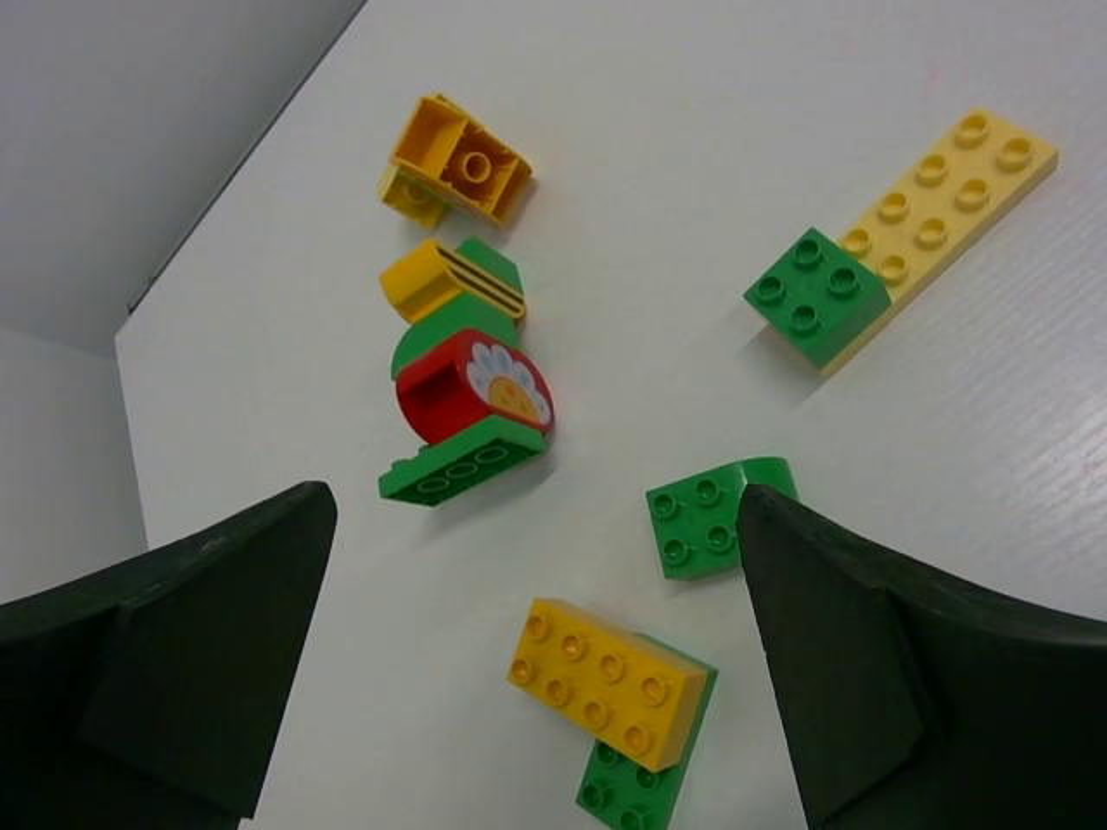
How wide is the yellow brick at pixel (613, 682), for grasping purposes?
~33 mm
Is the green brick at pixel (820, 298) small enough across to fit a 70 mm opening? Reply YES or NO.
YES
real length of the yellow brick at pixel (613, 682)?
~65 mm
Estimate the camera's range to the yellow brick at pixel (613, 682).
~217 mm
